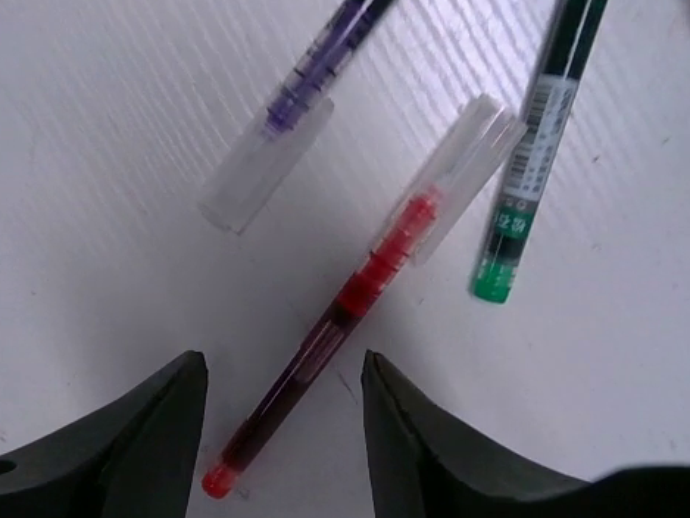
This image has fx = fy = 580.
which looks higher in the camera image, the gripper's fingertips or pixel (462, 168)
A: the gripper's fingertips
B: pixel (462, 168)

B

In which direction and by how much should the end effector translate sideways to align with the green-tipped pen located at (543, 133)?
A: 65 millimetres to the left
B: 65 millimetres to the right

B

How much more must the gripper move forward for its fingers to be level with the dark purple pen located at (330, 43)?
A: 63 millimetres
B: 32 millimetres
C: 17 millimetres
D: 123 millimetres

A

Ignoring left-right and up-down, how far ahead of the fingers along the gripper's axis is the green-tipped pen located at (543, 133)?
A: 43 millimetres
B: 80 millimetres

A

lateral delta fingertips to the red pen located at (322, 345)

11 millimetres to the right.

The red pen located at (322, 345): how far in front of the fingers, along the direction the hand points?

15 millimetres.

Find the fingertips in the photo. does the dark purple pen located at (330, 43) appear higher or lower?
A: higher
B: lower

A

